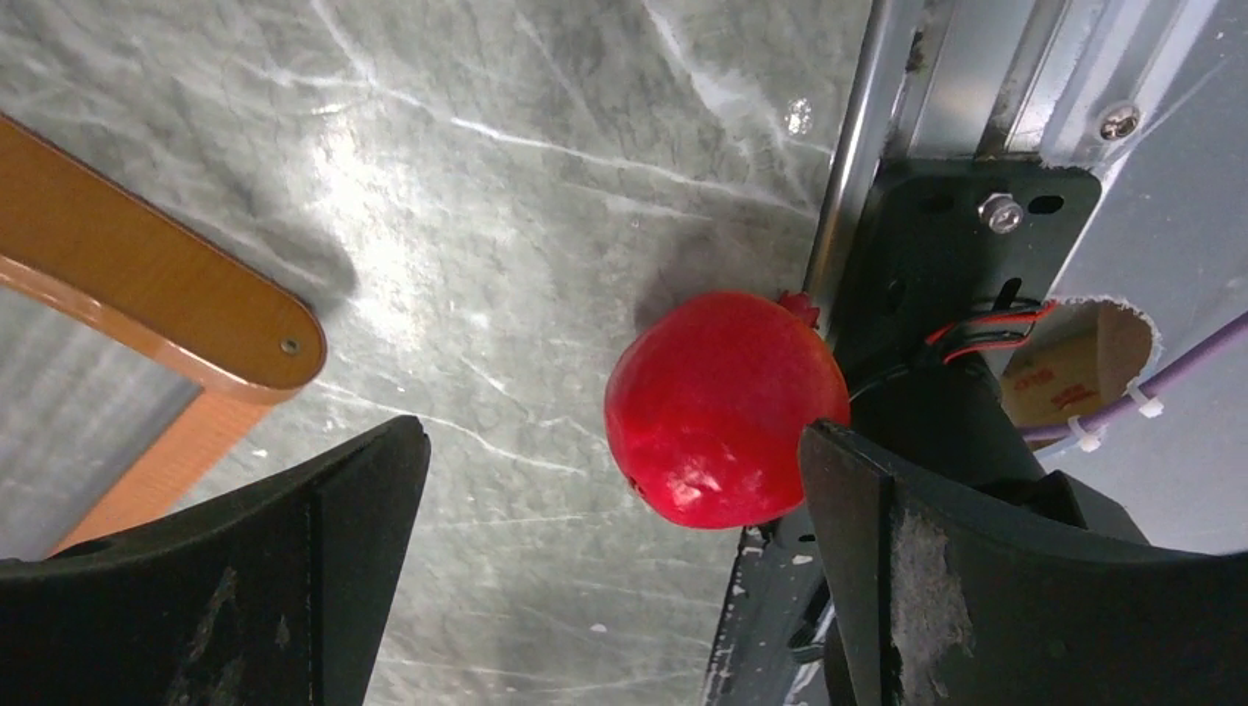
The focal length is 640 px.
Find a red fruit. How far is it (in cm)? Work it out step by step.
Position in the image: (726, 378)
Edge pixels: (617, 462), (835, 362)
Apparent span = √((835 - 617)² + (462 - 362)²) = 240 px
Actual span ≈ 7.0 cm
Distance from the camera = focal length · actual span / apparent span = 640 · 7.0 / 240 = 18.7 cm
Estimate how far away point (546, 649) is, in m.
0.398
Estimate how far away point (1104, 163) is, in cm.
19.3
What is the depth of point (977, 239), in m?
0.203
